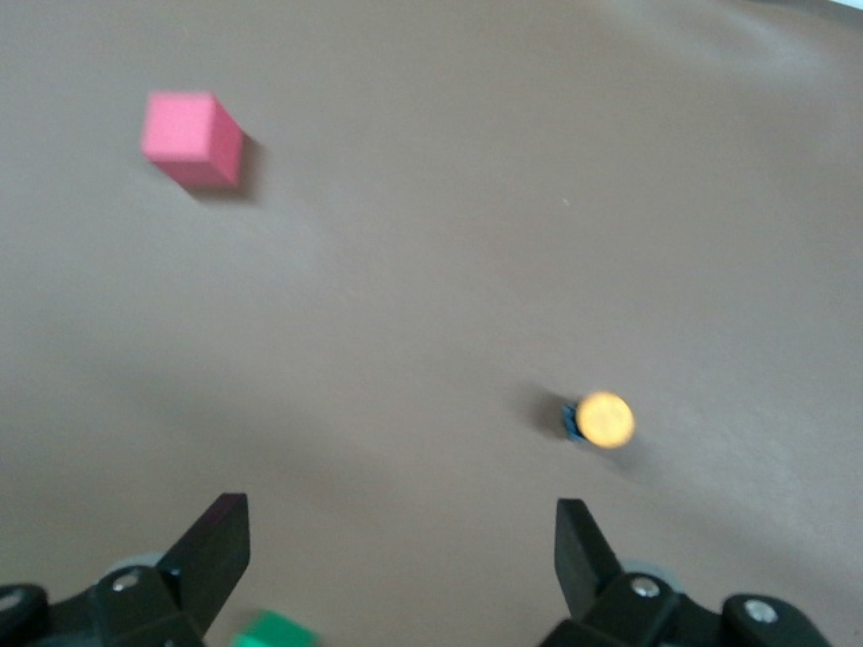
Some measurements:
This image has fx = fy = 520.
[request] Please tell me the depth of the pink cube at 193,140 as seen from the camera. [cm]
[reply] ~45 cm
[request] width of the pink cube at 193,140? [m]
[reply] ~0.09 m
